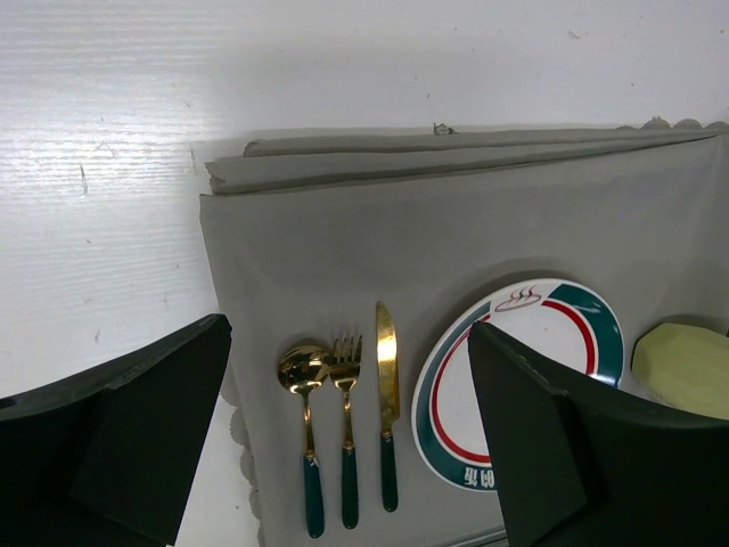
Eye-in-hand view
- Compute the distance along the gripper's forward axis from the finger tips to the plate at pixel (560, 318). In inches, please. Roughly is fine. Don't use digits.
- Five inches.
- How much does the wrist need to advance for the fingertips to be even with the cutlery at pixel (345, 356), in inches? Roughly is fine. Don't use digits.
- Three inches.
- Quick one: lateral offset from the jaws to the plate, in inches? Roughly is fine. Don't use digits.
- Right seven inches.
